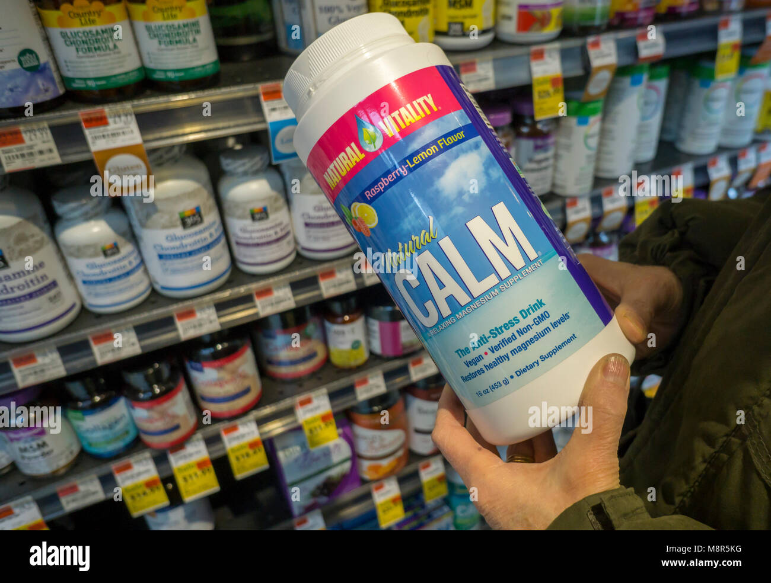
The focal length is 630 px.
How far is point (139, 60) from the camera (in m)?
0.471
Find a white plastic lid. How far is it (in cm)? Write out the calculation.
Location: (338, 54)
Edge pixels: (284, 91), (392, 15)
Apparent span = √((392 - 284)² + (91 - 15)²) = 132 px
Real span ≈ 6.7 cm
Depth = focal length × real span / apparent span = 630 × 6.7 / 132 = 32.0 cm
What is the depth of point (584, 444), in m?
0.300
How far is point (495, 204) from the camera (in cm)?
31.6
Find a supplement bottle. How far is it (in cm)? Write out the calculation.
Location: (450, 223)
Edge pixels: (330, 31), (564, 404)
Apparent span = √((564 - 330)² + (404 - 31)²) = 440 px
Real span ≈ 22.2 cm
Depth = focal length × real span / apparent span = 630 × 22.2 / 440 = 31.8 cm
